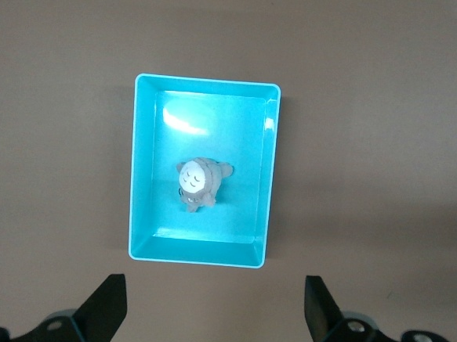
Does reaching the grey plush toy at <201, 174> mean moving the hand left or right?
Left
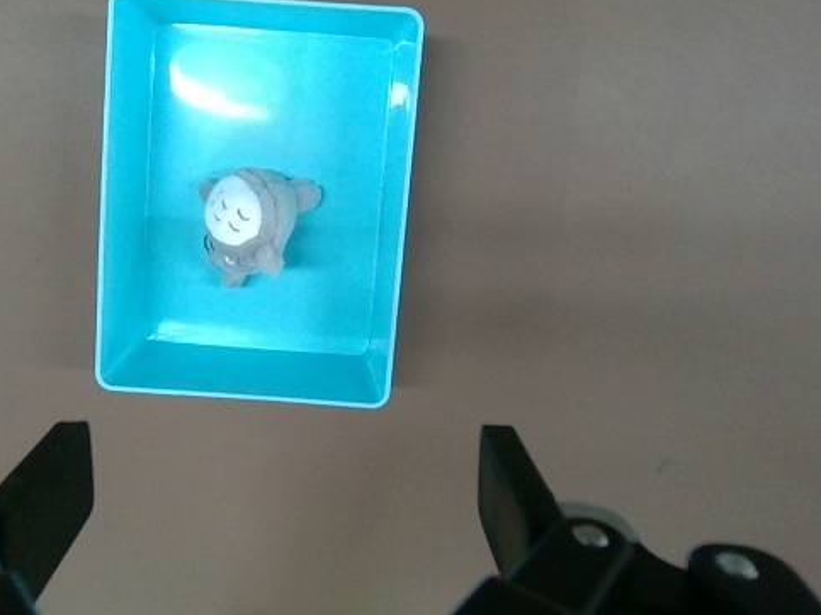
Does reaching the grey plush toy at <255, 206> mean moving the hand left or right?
Left
